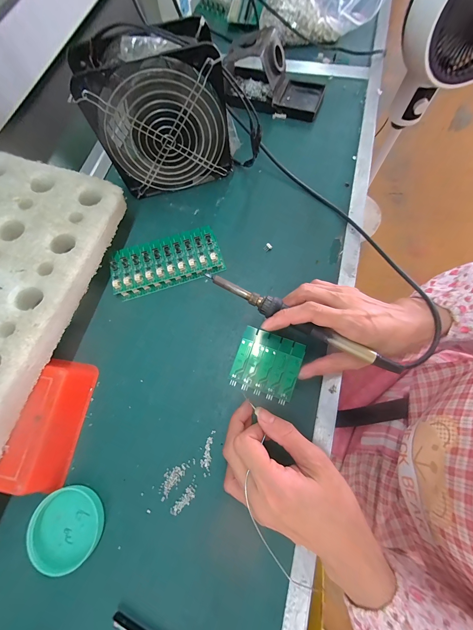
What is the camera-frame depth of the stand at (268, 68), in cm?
38.5
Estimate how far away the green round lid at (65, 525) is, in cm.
24.0
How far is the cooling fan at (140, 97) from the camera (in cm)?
30.6
